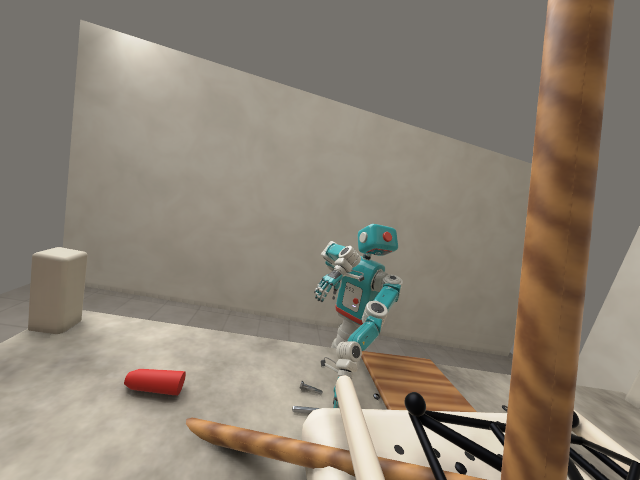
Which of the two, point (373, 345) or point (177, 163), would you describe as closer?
point (177, 163)

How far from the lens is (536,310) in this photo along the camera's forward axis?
0.26 metres

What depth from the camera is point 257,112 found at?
2.25 metres

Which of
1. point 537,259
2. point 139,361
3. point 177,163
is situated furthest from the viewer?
point 177,163

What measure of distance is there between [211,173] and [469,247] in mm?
2750

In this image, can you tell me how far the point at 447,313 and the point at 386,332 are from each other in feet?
2.43

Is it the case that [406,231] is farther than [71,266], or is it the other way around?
[406,231]

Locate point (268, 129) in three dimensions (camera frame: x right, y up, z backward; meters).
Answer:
(-0.465, 0.998, -2.290)

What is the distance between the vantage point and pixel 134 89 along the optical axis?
2.10 m

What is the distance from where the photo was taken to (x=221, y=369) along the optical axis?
0.78 m

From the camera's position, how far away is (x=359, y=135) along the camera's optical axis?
2.40 meters

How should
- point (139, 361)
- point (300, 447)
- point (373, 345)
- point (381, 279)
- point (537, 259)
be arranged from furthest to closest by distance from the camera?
point (373, 345) > point (381, 279) > point (139, 361) > point (300, 447) > point (537, 259)

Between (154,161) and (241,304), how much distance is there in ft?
5.06

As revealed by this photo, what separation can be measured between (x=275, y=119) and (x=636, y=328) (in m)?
3.48

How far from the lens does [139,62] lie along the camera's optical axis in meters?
2.07

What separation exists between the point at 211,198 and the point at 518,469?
2.49m

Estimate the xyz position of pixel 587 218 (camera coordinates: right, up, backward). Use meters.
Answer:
(0.259, 0.021, -0.246)

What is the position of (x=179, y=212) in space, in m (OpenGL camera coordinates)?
(-1.297, 0.254, -2.339)

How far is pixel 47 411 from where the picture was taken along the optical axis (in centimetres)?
54.6

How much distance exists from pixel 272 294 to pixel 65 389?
201.6cm

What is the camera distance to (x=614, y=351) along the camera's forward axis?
2149mm

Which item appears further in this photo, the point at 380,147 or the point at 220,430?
the point at 380,147

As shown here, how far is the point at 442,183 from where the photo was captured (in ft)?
8.49
